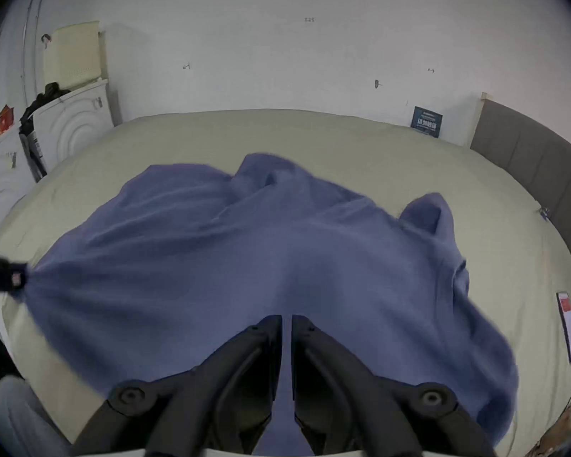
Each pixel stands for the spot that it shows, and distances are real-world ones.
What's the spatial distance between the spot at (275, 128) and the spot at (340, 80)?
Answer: 51.6 centimetres
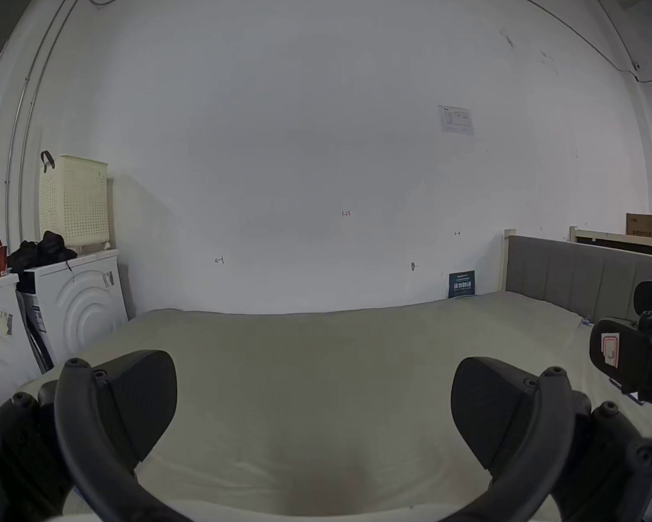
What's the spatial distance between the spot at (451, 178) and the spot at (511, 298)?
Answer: 69.8 centimetres
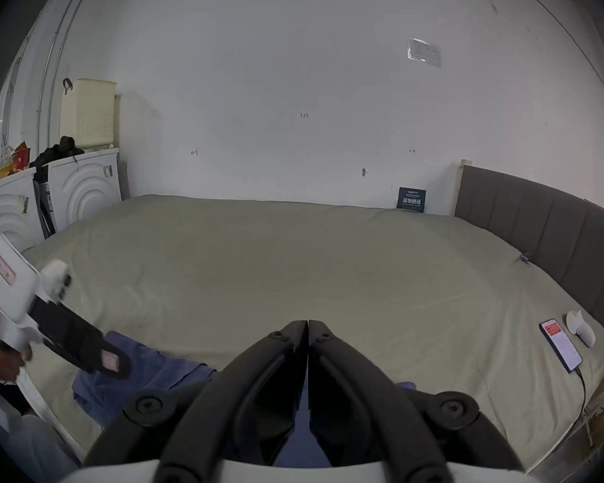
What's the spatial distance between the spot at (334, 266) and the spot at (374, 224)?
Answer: 39.1 centimetres
